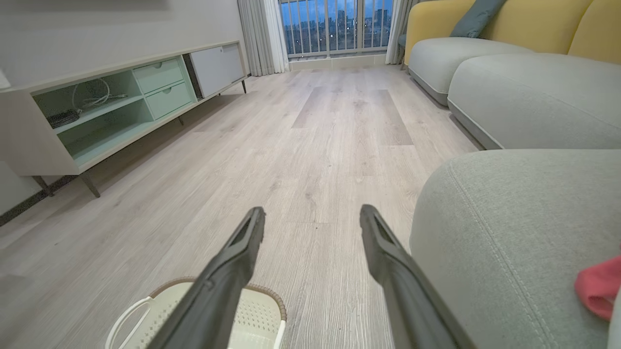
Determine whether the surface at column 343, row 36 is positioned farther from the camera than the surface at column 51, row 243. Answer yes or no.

Yes.

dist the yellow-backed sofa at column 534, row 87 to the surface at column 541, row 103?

About 9.3cm.

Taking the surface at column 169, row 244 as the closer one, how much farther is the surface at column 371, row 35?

Something like 269.8cm.

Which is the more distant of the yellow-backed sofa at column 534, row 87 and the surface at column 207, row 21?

My answer is the surface at column 207, row 21.

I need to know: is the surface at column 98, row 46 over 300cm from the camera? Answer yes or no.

No.

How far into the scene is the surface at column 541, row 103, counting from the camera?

Depth: 73.5cm.

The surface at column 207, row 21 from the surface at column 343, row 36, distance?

Approximately 198.5cm.

